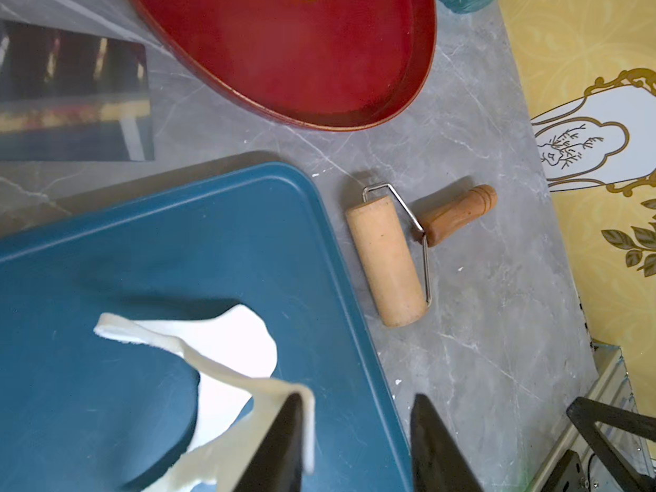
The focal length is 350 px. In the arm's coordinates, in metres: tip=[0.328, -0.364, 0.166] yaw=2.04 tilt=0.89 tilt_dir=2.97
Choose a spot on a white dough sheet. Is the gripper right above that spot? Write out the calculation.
White dough sheet: pixel (228, 345)
Where the gripper would land: (209, 346)
Error right in the picture ≈ 0.012 m
Error up in the picture ≈ -0.001 m
Picture right, in the arm's axes = (cos(yaw), sin(yaw)) = (cos(2.04), sin(2.04)) = (-0.452, 0.892)
Picture up, in the arm's axes = (-sin(yaw), cos(yaw)) = (-0.892, -0.452)
Move = error right · picture right + error up · picture up = 0.012 · (-0.452, 0.892) + (-0.001) · (-0.892, -0.452) = (-0.005, 0.011) m
Target = tip + move = (0.328, -0.364) + (-0.005, 0.011) = (0.323, -0.353) m
Distance to move = √((-0.005)² + 0.011²) = 0.012 m
Lined up (within 0.02 m)? 0.012 < 0.02, so yes
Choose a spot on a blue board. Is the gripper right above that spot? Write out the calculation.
Blue board: pixel (14, 422)
Where the gripper would land: (209, 346)
Error right in the picture ≈ -0.084 m
Error up in the picture ≈ -0.026 m
Picture right, in the arm's axes = (cos(yaw), sin(yaw)) = (cos(2.04), sin(2.04)) = (-0.452, 0.892)
Picture up, in the arm's axes = (-sin(yaw), cos(yaw)) = (-0.892, -0.452)
Move = error right · picture right + error up · picture up = -0.084 · (-0.452, 0.892) + (-0.026) · (-0.892, -0.452) = (0.061, -0.063) m
Target = tip + move = (0.328, -0.364) + (0.061, -0.063) = (0.389, -0.427) m
Distance to move = √(0.061² + (-0.063)²) = 0.088 m
Lined up (within 0.02 m)? 0.088 ≥ 0.02, so no
